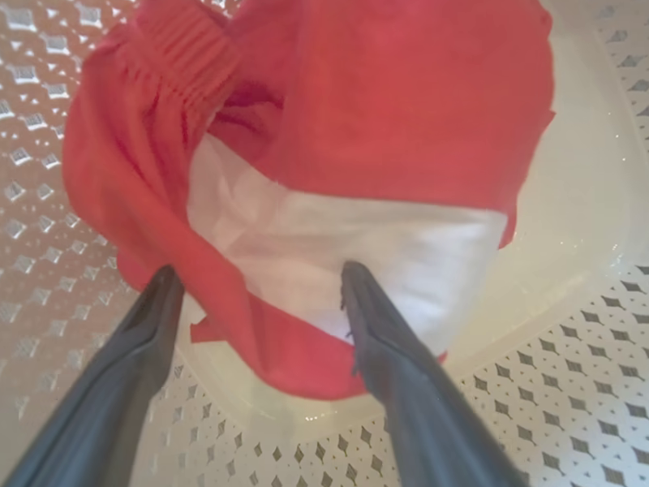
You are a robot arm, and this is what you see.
Of the point at column 603, row 415 and the point at column 32, row 295, the one nearer the lens is the point at column 32, row 295.
Looking at the point at column 286, row 471 and the point at column 616, row 408, what sits nearer the lens is the point at column 616, row 408.
The distance between the lens and the point at column 369, row 485 is 18 centimeters.
The range from the camera to the point at column 646, row 228 is 20 centimeters.
From where the picture was taken, the point at column 559, row 10 is about 18 centimeters away.
